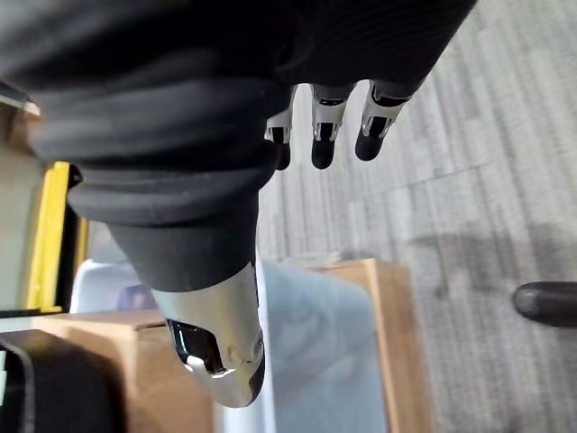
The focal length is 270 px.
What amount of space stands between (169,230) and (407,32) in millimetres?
79

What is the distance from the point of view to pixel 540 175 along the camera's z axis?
18.86 inches

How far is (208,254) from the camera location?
6.2 cm

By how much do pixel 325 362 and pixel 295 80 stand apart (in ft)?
0.872

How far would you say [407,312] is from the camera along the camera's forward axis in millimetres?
543

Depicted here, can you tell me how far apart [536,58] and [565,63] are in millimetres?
48

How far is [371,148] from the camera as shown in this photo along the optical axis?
17.8 cm

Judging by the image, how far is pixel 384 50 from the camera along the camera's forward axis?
0.252ft

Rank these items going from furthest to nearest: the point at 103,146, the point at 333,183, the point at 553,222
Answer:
the point at 333,183 > the point at 553,222 > the point at 103,146

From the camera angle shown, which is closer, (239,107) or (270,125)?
(239,107)

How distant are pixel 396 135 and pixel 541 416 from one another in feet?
1.927

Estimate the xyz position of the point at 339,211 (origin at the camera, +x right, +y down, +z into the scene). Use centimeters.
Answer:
(15.3, -4.0, 72.1)

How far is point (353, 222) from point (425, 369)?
1.130 ft

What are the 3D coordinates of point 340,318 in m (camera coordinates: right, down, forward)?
(0.069, 0.108, 0.322)

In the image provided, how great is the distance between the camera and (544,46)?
19.63 inches

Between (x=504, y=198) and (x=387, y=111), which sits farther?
(x=504, y=198)

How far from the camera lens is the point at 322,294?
0.302 metres

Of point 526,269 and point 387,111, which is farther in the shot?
point 526,269

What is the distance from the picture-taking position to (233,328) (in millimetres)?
74

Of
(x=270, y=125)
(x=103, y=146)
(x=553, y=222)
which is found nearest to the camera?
(x=103, y=146)

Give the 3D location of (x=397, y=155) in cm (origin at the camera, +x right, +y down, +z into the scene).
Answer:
(27.0, -16.6, 64.2)

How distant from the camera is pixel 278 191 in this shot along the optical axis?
871 millimetres

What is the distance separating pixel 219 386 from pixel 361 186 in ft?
2.181
